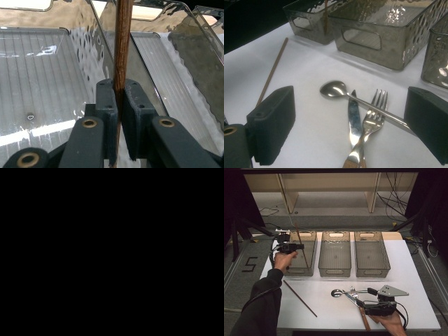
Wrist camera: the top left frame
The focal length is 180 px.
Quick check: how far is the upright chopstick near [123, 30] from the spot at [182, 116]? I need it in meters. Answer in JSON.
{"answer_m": 0.247}

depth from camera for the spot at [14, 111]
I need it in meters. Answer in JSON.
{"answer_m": 0.189}

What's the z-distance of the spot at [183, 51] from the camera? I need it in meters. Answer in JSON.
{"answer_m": 0.342}

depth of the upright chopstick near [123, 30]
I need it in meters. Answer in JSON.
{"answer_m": 0.082}

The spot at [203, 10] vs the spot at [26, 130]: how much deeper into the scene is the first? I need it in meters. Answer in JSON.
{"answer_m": 0.168}

